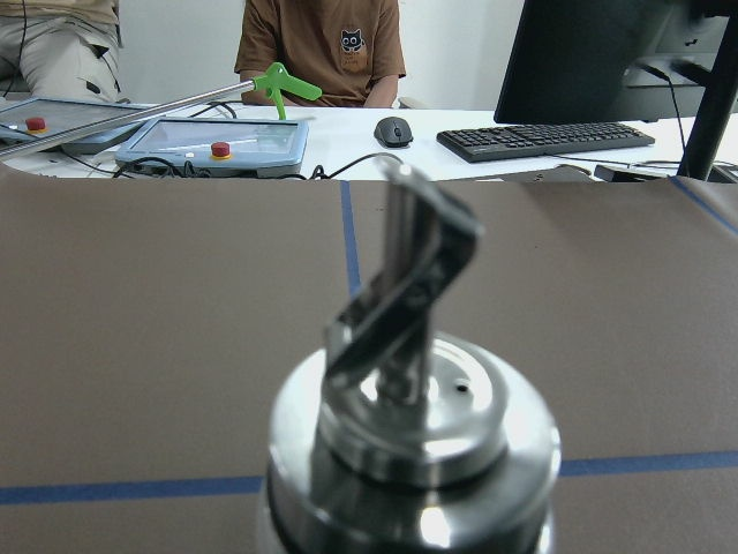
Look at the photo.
- Looking at this photo, would you say the surface at [325, 227] is nearer to the camera than the surface at [627, 293]?
- Nope.
- The surface at [15, 449] is it farther from camera than the surface at [30, 329]?
- Nope.
- Who is nearer to the camera, the surface at [98, 54] or the surface at [521, 139]?
- The surface at [521, 139].
- Report the depth value at the surface at [60, 362].
- 0.34 m.
- Please estimate how far the surface at [60, 362] lies from the surface at [521, 139].
- 0.92 m.
